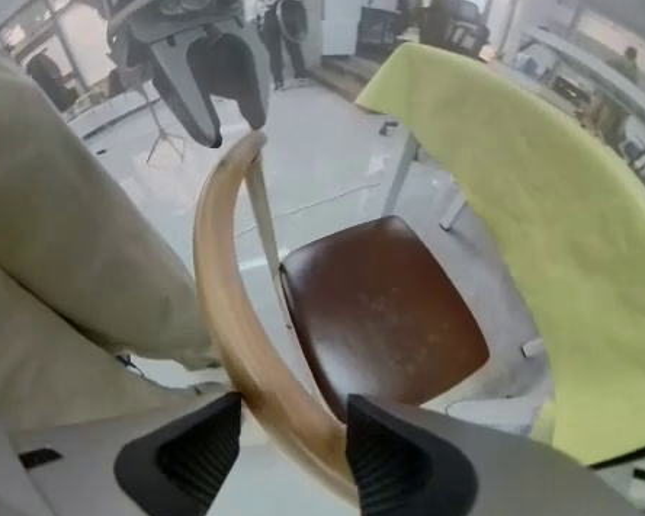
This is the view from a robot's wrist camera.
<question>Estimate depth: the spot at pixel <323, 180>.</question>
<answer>about 131.3 centimeters</answer>
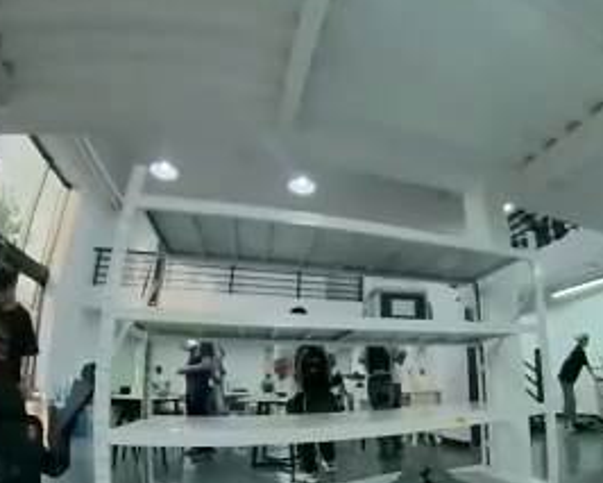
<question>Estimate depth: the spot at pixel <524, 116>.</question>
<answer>about 198.2 centimeters</answer>
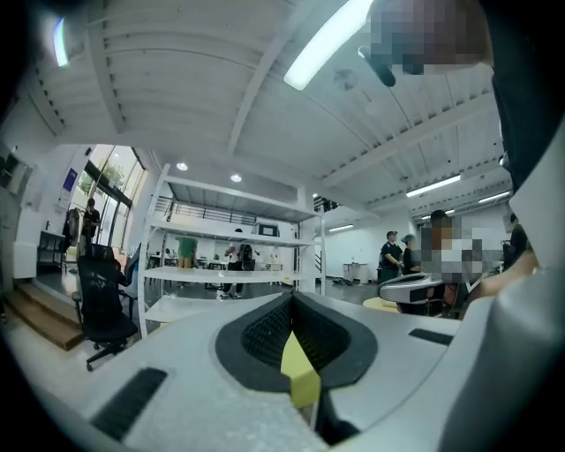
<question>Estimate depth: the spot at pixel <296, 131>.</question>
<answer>about 164.1 centimeters</answer>
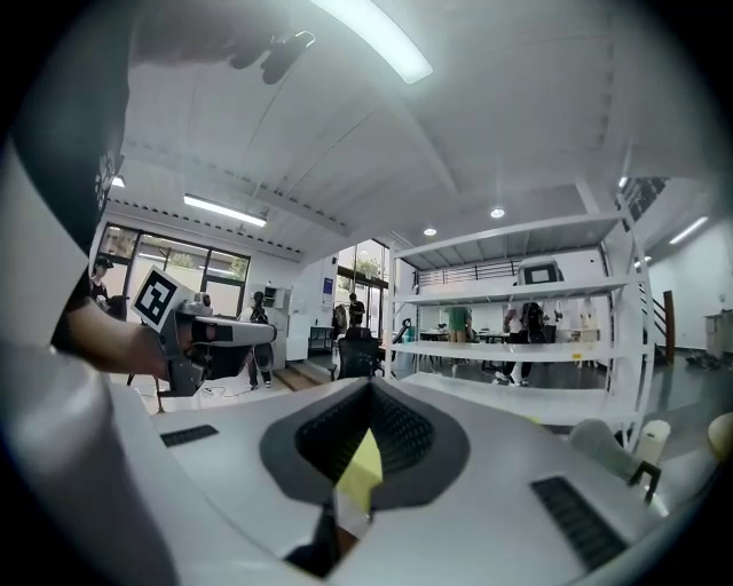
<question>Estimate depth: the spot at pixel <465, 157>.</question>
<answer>about 139.2 centimeters</answer>
